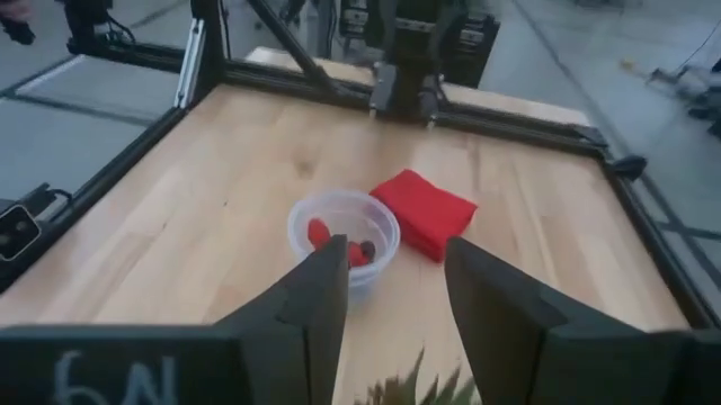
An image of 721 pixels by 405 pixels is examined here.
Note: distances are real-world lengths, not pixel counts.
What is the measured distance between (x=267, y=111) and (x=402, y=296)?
0.424 m

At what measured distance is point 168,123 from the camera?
580mm

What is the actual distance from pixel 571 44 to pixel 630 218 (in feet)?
14.273

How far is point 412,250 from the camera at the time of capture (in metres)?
0.463

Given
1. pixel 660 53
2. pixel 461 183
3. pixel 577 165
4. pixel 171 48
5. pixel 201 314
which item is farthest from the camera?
pixel 660 53

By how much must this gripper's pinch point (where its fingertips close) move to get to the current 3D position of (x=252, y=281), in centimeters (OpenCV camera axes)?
(-12.7, 6.9, 28.7)

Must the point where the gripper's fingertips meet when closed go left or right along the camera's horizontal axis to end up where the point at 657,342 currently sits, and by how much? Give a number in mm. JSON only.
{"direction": "right", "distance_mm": 20}

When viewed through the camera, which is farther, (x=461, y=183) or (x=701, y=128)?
(x=701, y=128)

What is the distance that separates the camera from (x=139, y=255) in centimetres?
39.9

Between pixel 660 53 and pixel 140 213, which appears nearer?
pixel 140 213

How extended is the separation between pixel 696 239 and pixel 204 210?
2548 mm

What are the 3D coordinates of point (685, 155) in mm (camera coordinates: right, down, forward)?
(2420, -338, 2678)

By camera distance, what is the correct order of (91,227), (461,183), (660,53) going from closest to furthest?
(91,227), (461,183), (660,53)

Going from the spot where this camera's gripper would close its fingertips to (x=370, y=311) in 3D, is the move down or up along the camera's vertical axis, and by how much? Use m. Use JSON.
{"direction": "down", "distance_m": 0.100}

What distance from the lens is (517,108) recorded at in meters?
0.801

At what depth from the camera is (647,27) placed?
4.680m

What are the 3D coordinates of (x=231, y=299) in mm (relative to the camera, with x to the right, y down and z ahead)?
(-133, 102, 377)

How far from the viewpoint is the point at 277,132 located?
0.615 meters

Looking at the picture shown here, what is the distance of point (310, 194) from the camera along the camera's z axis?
1.683 feet

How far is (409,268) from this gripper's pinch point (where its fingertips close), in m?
0.343

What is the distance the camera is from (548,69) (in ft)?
11.456

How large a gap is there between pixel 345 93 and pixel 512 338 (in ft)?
2.243

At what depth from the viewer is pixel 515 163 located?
649mm

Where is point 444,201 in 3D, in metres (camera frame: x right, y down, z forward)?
(0.116, 0.001, 0.499)

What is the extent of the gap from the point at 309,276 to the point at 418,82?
2.024 feet

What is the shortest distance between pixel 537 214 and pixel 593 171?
211 millimetres
